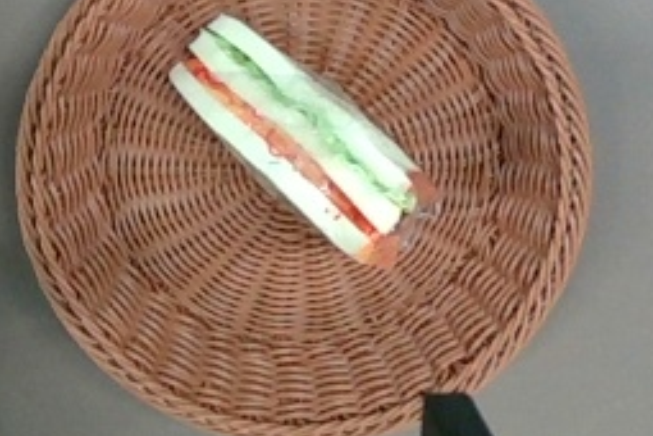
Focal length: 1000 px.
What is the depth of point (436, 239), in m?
0.552
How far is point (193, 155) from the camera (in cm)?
54.2
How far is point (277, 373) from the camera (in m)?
0.556
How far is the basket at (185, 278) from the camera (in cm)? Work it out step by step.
Physical span ≈ 28.8 cm
Edge pixels: (49, 295), (556, 42)
Apparent span = √((556 - 49)² + (295 - 42)²) = 567 px
Depth = focal length · physical span / apparent span = 1000 · 28.8 / 567 = 50.8 cm
